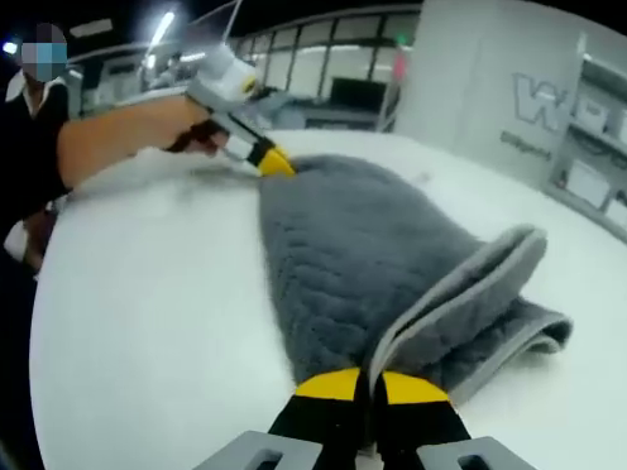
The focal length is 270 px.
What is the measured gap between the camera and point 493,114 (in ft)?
6.386

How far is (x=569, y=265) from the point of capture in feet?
0.814

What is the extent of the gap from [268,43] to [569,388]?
6.398 metres

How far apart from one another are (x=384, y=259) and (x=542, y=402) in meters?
0.146

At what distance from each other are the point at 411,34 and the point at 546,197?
133.02 inches

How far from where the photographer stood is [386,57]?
312.3cm

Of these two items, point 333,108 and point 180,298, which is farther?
point 333,108

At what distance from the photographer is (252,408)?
0.105m

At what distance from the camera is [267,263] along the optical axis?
20.0cm

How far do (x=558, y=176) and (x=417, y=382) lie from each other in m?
2.474

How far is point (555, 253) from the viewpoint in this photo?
27.6 cm

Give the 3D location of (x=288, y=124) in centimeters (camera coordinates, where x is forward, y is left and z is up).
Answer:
(225.8, 24.9, 98.3)

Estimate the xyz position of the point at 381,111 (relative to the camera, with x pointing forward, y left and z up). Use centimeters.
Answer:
(258.1, -66.8, 132.5)

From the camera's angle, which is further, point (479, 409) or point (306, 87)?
point (306, 87)

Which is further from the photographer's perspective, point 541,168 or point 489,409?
point 541,168

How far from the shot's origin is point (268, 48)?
4.734 m

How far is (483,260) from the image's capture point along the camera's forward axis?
0.117 m

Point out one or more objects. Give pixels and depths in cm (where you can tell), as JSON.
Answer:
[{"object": "towel", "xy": [346, 250], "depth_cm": 17.9}, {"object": "person", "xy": [5, 149]}]
